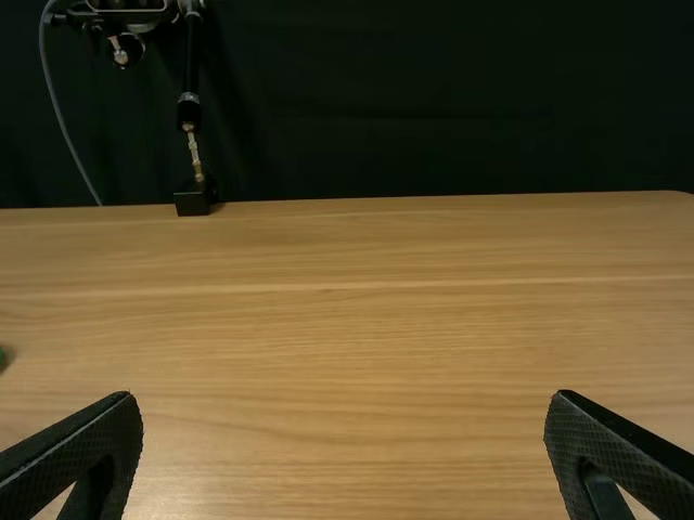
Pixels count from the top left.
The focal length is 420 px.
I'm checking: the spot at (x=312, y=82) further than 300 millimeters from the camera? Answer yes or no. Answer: Yes.
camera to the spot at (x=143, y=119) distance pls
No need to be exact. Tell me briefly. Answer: 673 millimeters.
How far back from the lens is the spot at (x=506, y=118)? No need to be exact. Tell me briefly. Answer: Looks like 653 millimeters.
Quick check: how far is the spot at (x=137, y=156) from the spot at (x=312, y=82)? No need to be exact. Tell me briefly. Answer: They're about 320 millimeters apart.
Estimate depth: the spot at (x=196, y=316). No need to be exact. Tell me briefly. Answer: 386 millimeters from the camera.
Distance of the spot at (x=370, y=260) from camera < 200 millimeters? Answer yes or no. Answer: No.
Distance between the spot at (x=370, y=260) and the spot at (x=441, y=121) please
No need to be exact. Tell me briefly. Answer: Roughly 322 millimeters in a straight line.
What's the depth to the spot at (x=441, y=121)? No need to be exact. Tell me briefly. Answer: It's about 662 millimeters away.
